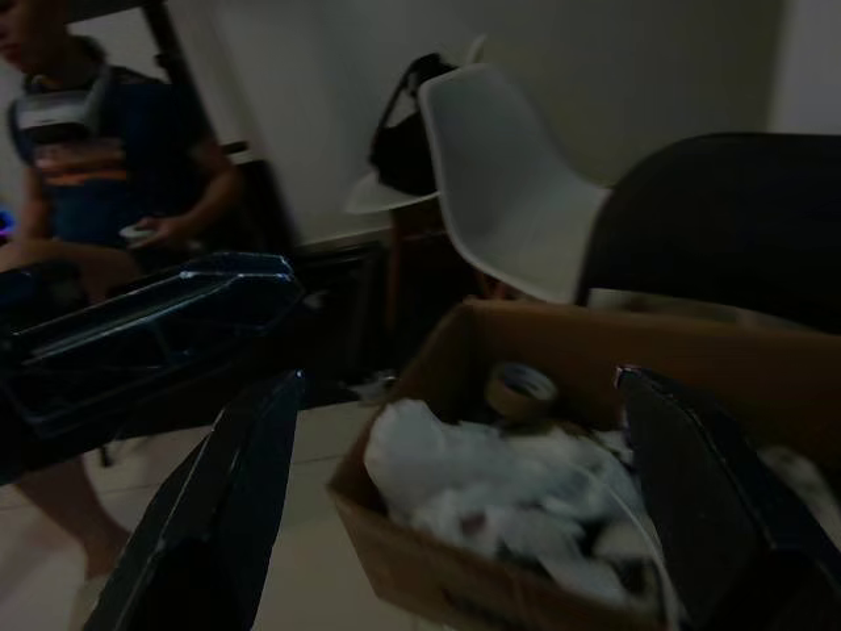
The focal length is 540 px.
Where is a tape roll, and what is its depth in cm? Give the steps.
Location: (521, 393)
Edge pixels: (489, 380), (549, 410)
Span in the image = √((549 − 489)² + (410 − 380)²) = 67 px
Physical span ≈ 7.2 cm
Distance = focal length × physical span / span in the image = 540 × 7.2 / 67 = 58.0 cm
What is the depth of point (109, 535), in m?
1.064
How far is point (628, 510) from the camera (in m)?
0.419
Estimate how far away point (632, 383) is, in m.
0.109
